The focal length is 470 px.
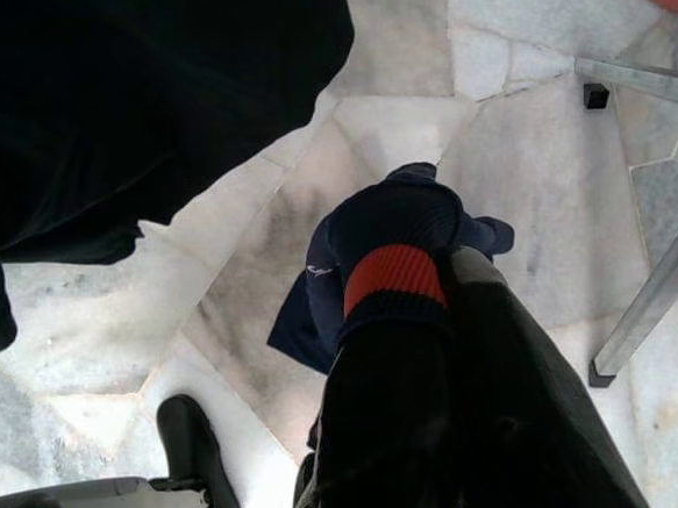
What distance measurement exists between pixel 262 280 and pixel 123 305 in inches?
8.36

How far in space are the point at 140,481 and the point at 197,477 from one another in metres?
0.137

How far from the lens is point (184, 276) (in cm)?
67.7

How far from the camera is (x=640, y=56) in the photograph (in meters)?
0.580

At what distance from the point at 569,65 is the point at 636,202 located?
19.6cm

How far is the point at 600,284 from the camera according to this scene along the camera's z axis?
1.928 ft

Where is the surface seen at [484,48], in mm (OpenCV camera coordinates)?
(193, -273, 613)

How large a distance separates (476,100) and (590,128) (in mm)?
149

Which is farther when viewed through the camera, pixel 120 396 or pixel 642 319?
pixel 120 396

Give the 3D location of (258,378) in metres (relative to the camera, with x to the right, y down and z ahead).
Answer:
(-0.110, 0.171, 0.653)

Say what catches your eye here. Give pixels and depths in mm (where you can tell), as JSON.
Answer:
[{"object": "pale marble floor", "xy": [535, 145], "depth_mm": 601}, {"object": "orange band", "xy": [389, 274]}]

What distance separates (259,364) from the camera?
65.3cm

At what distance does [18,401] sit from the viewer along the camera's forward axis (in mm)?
718

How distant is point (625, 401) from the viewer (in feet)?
1.910

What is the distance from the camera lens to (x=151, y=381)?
0.681 m

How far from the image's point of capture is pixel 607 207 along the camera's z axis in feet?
1.926

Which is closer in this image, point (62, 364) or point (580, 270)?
point (580, 270)

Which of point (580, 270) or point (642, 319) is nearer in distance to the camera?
point (642, 319)
